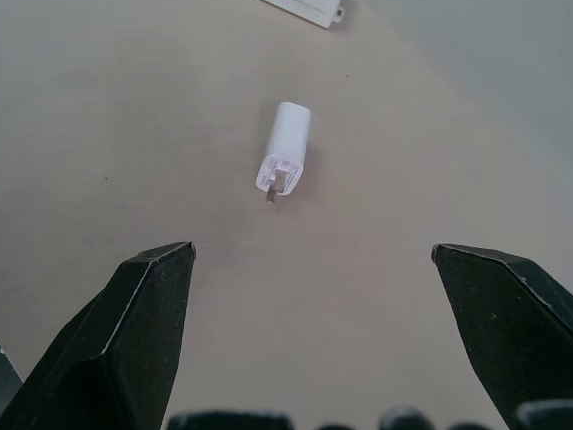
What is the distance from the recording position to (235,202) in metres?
0.251

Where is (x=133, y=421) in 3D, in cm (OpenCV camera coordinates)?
(-2.5, 3.3, 6.3)

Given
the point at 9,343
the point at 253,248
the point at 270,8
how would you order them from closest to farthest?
1. the point at 9,343
2. the point at 253,248
3. the point at 270,8

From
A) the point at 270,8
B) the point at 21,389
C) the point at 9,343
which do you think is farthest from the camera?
the point at 270,8

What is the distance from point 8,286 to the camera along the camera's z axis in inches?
7.47

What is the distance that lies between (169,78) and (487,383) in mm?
269

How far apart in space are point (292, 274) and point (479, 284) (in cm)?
16.0

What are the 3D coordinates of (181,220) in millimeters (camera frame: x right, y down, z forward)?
(-62, 3, 235)

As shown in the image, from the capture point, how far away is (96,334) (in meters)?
0.060

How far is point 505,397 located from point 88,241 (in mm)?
202

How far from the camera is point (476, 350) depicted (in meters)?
0.084

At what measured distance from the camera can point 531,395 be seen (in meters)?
0.067

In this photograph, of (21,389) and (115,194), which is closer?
(21,389)

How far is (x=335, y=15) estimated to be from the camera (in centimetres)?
36.9

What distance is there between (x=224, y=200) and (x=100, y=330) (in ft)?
0.626

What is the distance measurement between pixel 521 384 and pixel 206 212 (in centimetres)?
19.7

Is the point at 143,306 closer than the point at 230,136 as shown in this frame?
Yes

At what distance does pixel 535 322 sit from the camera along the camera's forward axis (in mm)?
66

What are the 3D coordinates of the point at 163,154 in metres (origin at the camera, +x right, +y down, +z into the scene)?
(-0.078, -0.039, 0.251)

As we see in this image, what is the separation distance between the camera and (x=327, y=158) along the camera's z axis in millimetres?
289

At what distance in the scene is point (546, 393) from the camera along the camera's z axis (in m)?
0.064

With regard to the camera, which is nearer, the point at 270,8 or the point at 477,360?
the point at 477,360

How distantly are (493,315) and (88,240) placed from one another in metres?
0.199
